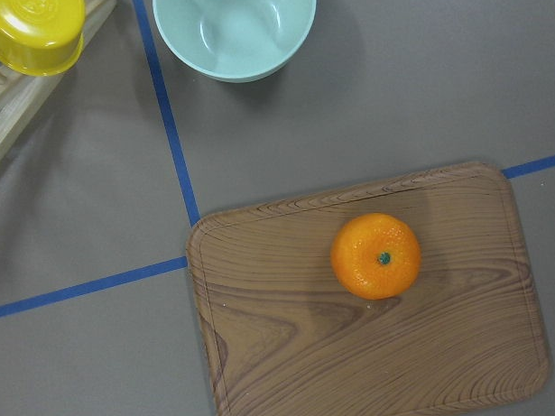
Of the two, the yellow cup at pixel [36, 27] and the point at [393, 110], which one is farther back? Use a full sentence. Out of the yellow cup at pixel [36, 27] and the point at [393, 110], the one further from the camera is the point at [393, 110].
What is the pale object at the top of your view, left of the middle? A light blue-green bowl
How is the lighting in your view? The lighting is somewhat dim, with soft shadows.
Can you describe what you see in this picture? An orange fruit sits on a wood-grain tray on a grey surface marked with blue lines, with a pale blue-green bowl and a yellow object at the top edge.
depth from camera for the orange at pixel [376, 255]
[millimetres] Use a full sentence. From where the picture was taken, the orange at pixel [376, 255] is about 327 millimetres away.
